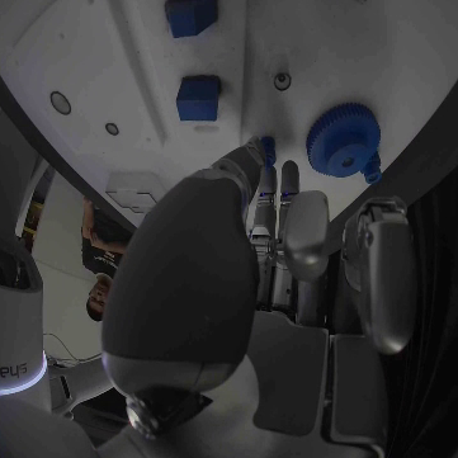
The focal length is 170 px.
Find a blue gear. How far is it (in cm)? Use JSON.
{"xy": [343, 140], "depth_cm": 9.8}
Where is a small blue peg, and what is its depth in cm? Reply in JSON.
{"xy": [265, 143], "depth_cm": 12.7}
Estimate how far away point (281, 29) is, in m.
0.068
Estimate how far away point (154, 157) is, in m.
0.158
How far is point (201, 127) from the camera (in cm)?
11.8
